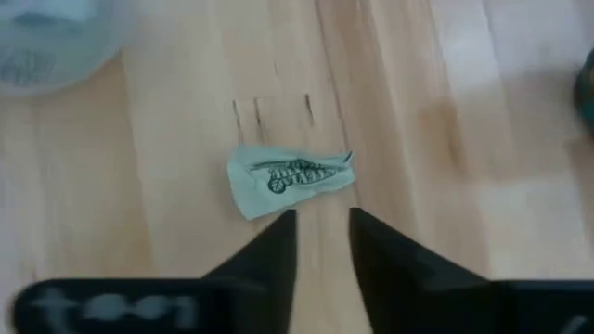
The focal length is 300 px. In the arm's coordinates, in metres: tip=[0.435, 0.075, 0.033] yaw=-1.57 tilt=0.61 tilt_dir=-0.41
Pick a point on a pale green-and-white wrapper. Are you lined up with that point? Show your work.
Pale green-and-white wrapper: pixel (279, 175)
Going straight down, the gripper lands at: (302, 225)
Offset right in the picture ≈ -0.012 m
Offset up in the picture ≈ 0.022 m
Picture right, in the arm's axes = (cos(yaw), sin(yaw)) = (cos(-1.57), sin(-1.57)) = (0.001, -1.000)
Picture up, in the arm's axes = (-sin(yaw), cos(yaw)) = (1.000, 0.001)
Move = offset right × picture right + offset up × picture up = -0.012 × (0.001, -1.000) + 0.022 × (1.000, 0.001) = (0.022, 0.012) m
Target = tip + move = (0.435, 0.075) + (0.022, 0.012) = (0.457, 0.087) m
Distance to move = √(0.022² + 0.012²) = 0.025 m
Lined up (within 0.02 m)? 0.025 ≥ 0.02, so no
